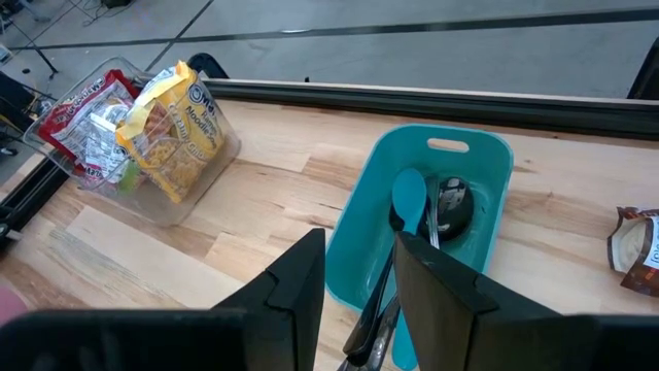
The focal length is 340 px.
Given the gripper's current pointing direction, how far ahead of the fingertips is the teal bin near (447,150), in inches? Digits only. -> 7.0
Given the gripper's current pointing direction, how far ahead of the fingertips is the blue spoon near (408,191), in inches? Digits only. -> 6.9
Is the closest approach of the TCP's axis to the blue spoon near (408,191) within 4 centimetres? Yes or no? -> No.
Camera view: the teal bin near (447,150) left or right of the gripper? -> right
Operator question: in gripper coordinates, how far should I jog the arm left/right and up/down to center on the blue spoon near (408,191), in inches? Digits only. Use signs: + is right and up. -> 2.2, -1.9
